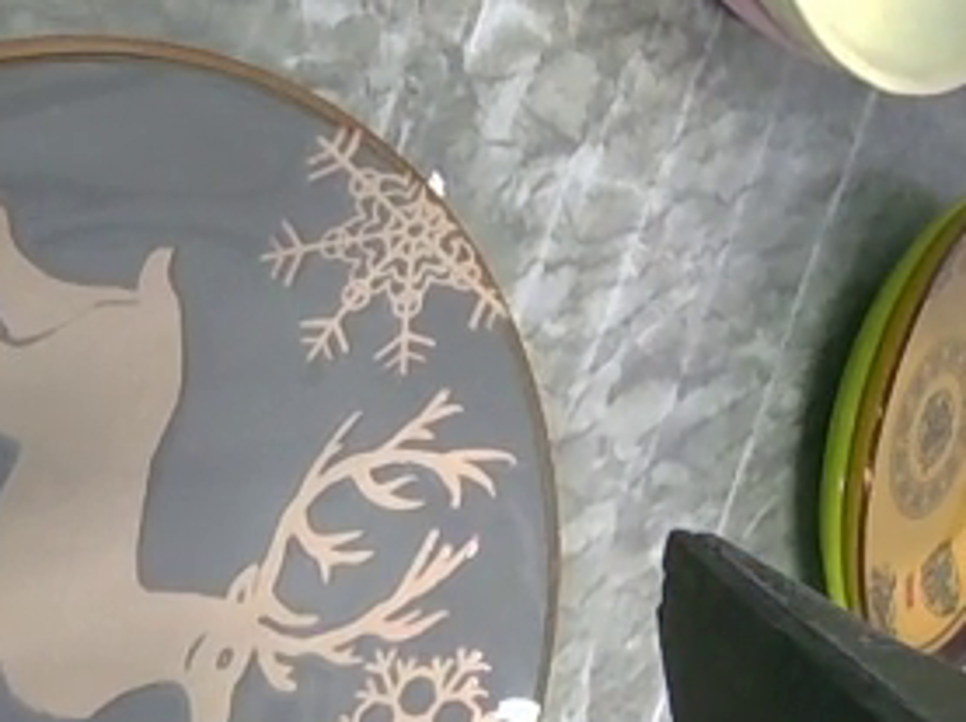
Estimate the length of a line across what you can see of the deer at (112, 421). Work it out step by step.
Actual span ≈ 7.2 cm
Endpoints: (14, 691), (174, 252)
Apparent span = √((174 − 14)² + (691 − 252)²) = 467 px
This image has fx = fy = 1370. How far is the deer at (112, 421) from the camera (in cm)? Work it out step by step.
Distance = focal length × actual span / apparent span = 1370 × 7.2 / 467 = 21.1 cm
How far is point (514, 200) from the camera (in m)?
0.279
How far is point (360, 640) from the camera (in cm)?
25.7
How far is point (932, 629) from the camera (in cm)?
42.2
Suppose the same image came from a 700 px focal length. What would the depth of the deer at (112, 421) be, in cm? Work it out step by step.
Distance = focal length × actual span / apparent span = 700 × 7.2 / 467 = 10.8 cm
